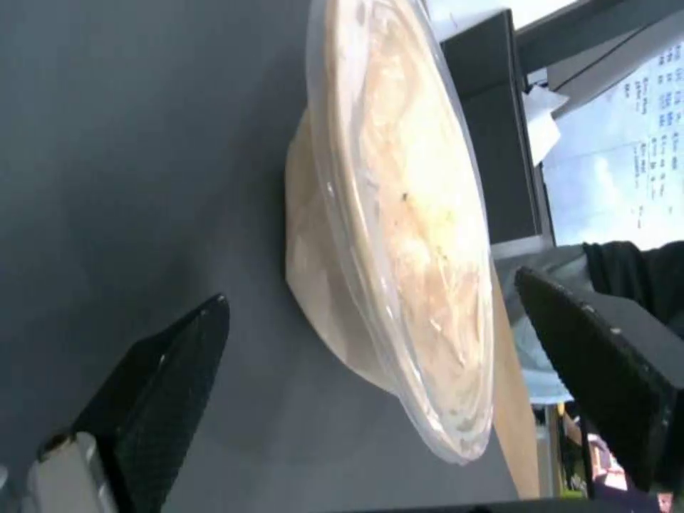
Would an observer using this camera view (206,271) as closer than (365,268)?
No

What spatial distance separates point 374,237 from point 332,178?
17 mm

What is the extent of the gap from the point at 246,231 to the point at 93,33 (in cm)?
6.5

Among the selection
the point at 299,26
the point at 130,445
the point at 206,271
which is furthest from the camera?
the point at 299,26

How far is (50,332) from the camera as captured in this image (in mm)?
81

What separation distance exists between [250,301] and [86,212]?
0.059 meters

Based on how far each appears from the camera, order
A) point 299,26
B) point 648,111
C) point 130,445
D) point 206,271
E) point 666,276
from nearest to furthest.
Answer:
1. point 130,445
2. point 206,271
3. point 299,26
4. point 666,276
5. point 648,111

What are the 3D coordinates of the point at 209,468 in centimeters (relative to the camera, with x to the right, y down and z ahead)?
(-4.3, 5.0, 11.2)

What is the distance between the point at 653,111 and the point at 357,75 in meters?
2.741

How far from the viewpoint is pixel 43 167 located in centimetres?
8.3

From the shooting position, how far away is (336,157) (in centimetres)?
8.9

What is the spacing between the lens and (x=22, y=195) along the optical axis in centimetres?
7.9

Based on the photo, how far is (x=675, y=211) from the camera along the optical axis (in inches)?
87.08

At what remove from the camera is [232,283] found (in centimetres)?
12.9

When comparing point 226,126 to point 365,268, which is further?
point 226,126

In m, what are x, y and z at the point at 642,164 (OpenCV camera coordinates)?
(1.910, -0.470, 2.168)

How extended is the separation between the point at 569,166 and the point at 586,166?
9.8cm

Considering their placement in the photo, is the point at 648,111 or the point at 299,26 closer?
the point at 299,26

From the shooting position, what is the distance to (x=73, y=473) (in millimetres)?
61

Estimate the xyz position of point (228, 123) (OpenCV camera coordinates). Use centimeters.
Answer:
(-4.4, -4.1, 13.5)

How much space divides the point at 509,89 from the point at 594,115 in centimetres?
236.7

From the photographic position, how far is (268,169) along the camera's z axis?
0.153m

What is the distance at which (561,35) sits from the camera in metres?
0.531
